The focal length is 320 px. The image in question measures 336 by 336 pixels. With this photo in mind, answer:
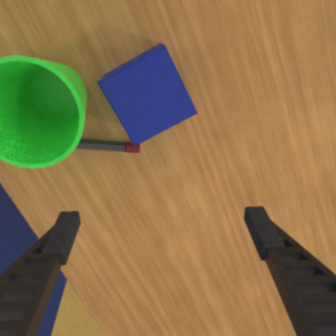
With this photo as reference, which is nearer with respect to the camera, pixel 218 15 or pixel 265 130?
pixel 218 15

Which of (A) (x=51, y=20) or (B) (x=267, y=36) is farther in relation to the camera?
(B) (x=267, y=36)

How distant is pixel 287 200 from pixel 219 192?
7.5 centimetres

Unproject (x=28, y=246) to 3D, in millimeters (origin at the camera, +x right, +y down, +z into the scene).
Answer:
(-404, 227, 909)

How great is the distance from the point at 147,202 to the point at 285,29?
20.3cm

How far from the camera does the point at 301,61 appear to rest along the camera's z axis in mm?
286

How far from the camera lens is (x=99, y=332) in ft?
5.134

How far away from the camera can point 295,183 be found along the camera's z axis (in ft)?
1.095

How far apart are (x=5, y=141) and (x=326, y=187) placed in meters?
0.307

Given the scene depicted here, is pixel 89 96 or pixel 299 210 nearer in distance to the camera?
pixel 89 96

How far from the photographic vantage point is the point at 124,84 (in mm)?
226

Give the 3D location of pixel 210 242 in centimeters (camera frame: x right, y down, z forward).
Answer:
(4.7, 8.2, 35.3)

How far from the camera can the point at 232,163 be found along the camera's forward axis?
0.318 meters

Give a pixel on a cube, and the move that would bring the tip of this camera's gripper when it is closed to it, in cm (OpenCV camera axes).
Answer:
(147, 94), offset (-1.2, -7.3, 9.6)

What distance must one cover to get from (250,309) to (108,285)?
177 millimetres

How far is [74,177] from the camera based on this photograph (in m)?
0.309

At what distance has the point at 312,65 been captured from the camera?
11.35 inches

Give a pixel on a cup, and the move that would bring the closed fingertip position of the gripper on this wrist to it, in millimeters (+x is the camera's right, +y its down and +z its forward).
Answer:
(27, 110), offset (-114, -67, 126)

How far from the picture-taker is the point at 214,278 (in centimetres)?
37.3
